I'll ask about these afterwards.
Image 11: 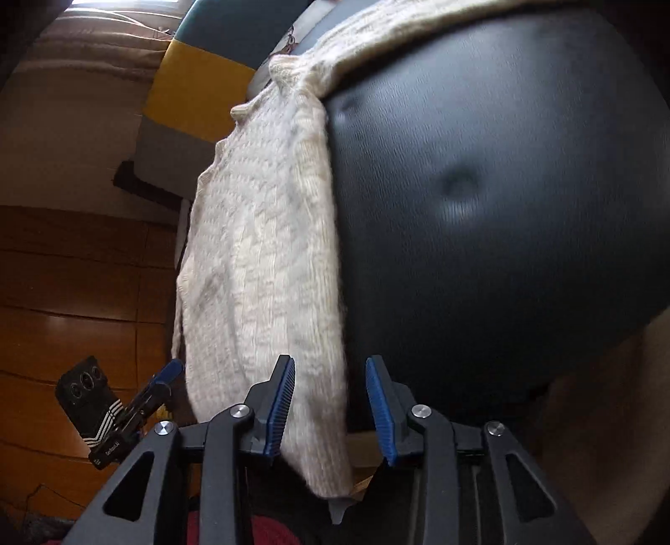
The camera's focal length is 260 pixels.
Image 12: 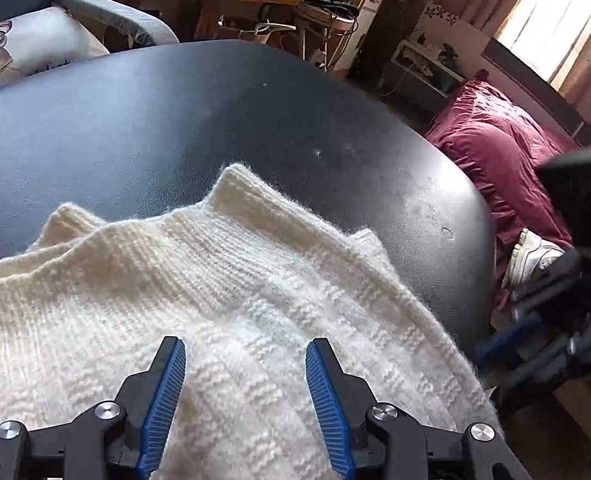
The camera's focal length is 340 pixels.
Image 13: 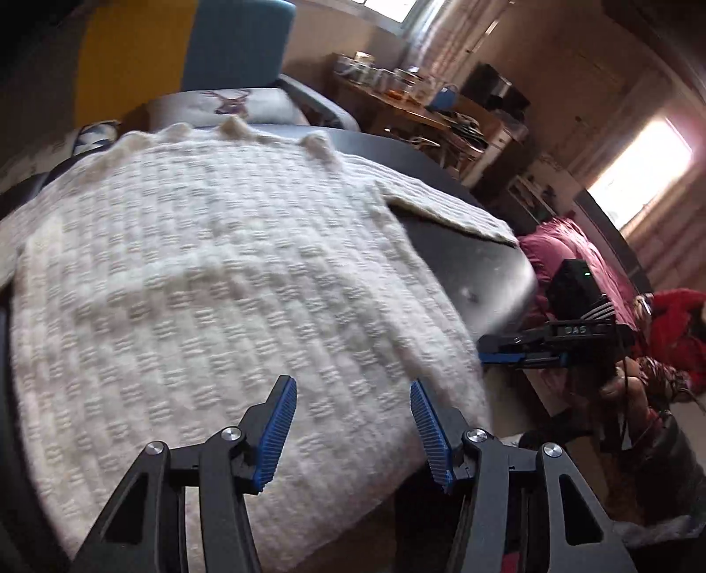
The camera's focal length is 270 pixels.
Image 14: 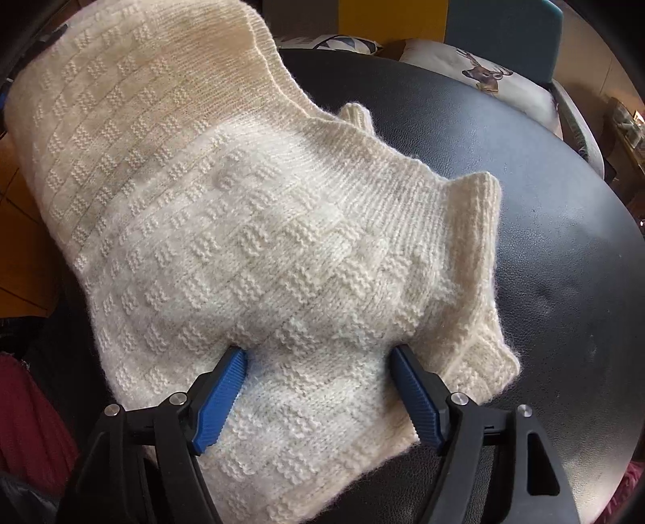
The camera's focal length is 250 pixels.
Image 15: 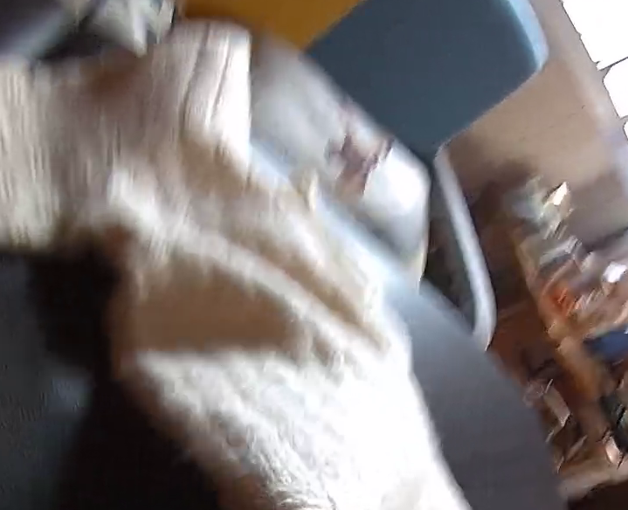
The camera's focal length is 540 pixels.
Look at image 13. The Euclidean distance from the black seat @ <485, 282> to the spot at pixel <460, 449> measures 0.344m.
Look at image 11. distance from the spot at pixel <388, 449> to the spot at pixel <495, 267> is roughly 0.081m
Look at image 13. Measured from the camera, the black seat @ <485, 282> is 0.364m away.
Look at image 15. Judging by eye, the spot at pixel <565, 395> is 1.517m from the camera.
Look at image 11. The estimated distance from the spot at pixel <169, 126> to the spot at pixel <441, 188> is 1.186m.
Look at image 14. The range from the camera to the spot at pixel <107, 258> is 0.117m.
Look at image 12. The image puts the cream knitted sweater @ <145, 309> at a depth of 0.149m.
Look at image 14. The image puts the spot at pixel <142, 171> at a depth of 0.126m.
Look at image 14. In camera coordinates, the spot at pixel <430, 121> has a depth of 0.184m.
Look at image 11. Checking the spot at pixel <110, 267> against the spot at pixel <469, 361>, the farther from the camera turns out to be the spot at pixel <110, 267>.
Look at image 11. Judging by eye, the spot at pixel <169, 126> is 0.770m from the camera.
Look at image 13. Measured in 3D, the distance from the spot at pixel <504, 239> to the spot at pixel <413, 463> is 0.493m.
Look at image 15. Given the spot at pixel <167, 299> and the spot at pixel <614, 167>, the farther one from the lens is the spot at pixel <614, 167>.
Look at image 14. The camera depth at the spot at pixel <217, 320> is 0.110m.
